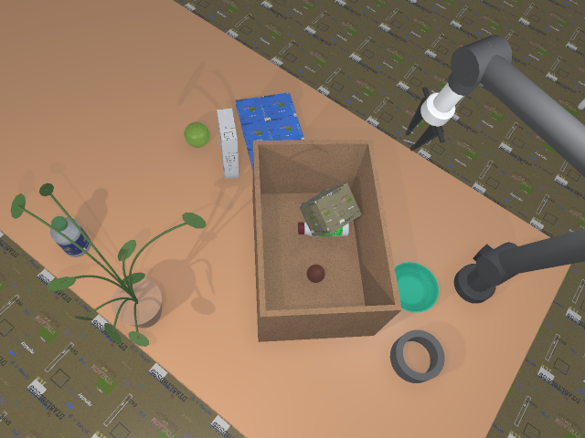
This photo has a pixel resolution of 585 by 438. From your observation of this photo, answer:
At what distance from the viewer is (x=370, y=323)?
3.115 feet

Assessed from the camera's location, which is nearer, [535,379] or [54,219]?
[54,219]

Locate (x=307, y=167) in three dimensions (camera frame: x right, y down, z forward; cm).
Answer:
(3.5, -12.0, 109.7)

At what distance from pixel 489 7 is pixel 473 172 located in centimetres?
106.9

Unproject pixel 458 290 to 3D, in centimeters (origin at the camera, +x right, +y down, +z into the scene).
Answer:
(39.1, 16.9, 111.3)

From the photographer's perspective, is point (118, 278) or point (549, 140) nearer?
point (549, 140)

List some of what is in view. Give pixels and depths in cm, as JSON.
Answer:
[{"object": "bowl", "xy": [416, 286], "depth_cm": 112.0}, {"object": "box", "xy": [228, 142], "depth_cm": 107.2}, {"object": "bottle", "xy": [72, 234], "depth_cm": 101.5}]

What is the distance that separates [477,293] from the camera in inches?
42.99

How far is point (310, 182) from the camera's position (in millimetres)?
1163

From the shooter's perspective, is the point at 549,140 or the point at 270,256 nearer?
the point at 549,140

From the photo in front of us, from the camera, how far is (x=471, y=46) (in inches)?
31.56

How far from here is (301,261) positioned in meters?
1.13

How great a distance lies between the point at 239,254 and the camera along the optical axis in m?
1.12

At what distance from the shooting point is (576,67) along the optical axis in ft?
7.72

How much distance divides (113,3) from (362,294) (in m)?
1.16

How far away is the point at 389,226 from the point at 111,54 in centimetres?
93.0

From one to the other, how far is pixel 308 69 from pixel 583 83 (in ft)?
4.44

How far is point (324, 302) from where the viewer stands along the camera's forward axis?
108.6 centimetres
